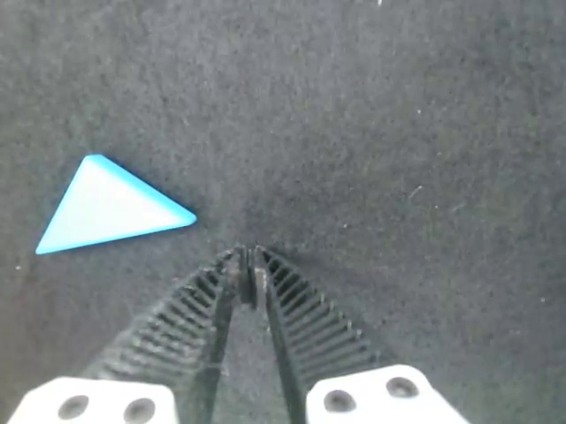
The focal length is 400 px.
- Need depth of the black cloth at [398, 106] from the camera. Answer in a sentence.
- The range from the camera to the black cloth at [398, 106] is 11.2 cm.
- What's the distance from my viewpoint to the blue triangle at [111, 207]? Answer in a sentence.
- Judging by eye, the blue triangle at [111, 207] is 11.3 cm from the camera.
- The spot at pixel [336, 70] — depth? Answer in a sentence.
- The distance from the camera to the spot at pixel [336, 70] is 11.1 cm.
